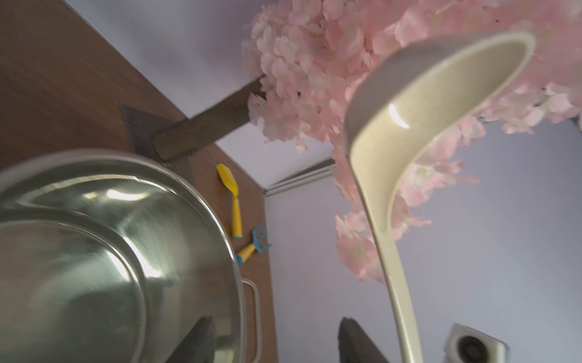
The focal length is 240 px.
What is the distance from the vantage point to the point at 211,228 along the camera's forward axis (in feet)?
1.01

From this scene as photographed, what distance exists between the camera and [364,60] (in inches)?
8.81

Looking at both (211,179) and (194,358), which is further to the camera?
(211,179)

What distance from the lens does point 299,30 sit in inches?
10.00

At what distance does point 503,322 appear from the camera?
552 mm

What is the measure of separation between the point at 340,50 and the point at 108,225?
0.32m

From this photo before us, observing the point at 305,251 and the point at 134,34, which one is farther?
the point at 305,251

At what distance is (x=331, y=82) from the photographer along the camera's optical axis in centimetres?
24.5

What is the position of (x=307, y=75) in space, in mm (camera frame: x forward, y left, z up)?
(261, -17, 108)

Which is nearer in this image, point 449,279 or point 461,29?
point 461,29

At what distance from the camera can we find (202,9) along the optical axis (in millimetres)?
444

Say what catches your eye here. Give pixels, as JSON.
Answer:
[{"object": "spoon handle", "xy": [403, 321]}]

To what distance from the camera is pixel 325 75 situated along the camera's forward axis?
24.9cm

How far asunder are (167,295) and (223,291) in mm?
82

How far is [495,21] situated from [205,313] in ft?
1.31

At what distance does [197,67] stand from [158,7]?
4.85 inches

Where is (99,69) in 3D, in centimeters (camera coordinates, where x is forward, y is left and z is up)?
(38.6, 33.1, 18.1)

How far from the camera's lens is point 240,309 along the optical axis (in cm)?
30.3
